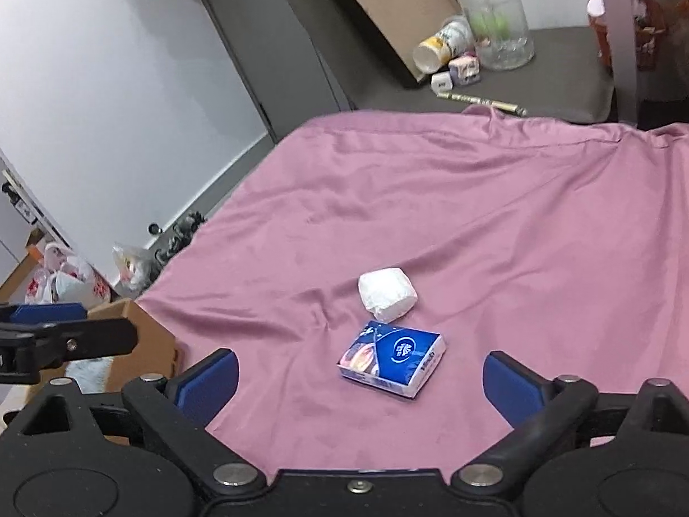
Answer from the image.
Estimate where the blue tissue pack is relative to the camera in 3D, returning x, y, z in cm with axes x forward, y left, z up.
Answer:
(30.6, -2.4, -7.9)
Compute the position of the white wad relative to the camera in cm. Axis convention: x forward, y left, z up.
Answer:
(35.1, -2.4, -3.5)
